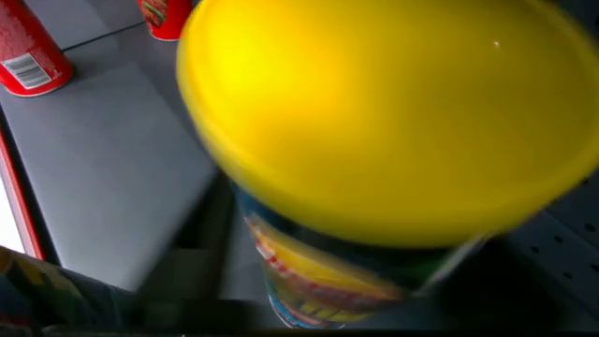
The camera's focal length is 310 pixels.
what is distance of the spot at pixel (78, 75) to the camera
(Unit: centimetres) Around 33.8 centimetres.
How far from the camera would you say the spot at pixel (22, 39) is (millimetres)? Roughly 277 millimetres from the viewpoint.
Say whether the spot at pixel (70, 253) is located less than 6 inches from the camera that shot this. Nope.
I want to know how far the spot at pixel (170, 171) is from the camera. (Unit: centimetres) Approximately 27.5 centimetres.
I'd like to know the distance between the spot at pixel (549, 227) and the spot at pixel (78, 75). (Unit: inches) I'd say 18.2 inches.
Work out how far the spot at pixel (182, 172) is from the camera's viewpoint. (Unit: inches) 10.8 inches.
